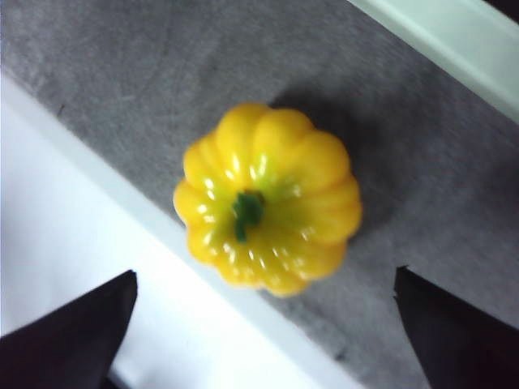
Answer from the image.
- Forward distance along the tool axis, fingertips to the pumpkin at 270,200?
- 24 mm
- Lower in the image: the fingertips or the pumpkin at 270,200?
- the fingertips
